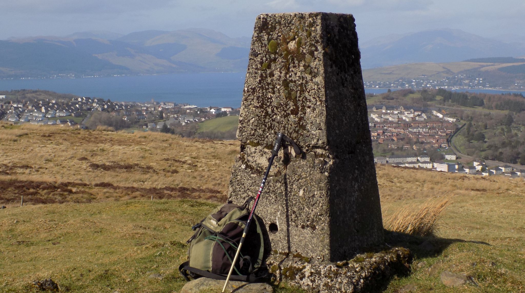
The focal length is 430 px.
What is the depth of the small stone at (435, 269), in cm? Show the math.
Opposite edges: (442, 261), (428, 274)
Physical size ≈ 23.3 cm
Apparent size = √((442 - 428)² + (274 - 261)²) = 19 px
Distance = focal length · physical size / apparent size = 430 · 23.3 / 19 = 527.3 cm
